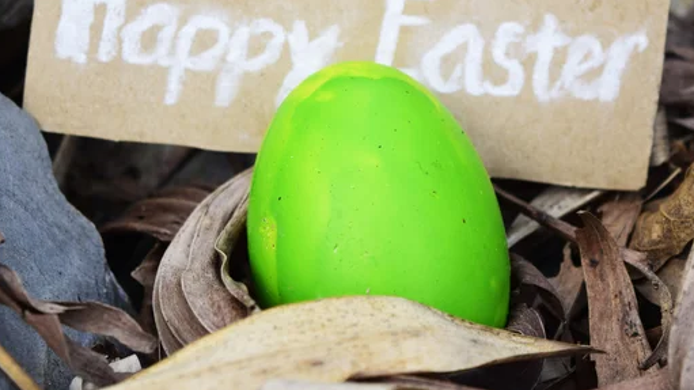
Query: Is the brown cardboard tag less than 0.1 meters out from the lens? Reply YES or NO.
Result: NO
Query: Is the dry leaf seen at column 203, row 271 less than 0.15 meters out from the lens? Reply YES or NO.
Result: NO
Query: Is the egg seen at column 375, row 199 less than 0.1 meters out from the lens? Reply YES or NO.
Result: NO
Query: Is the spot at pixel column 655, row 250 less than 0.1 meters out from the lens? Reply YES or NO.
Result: NO
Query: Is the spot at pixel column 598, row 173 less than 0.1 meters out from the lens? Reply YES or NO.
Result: NO
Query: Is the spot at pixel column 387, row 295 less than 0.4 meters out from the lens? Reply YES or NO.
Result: YES
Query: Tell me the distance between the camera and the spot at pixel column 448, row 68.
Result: 0.266 meters
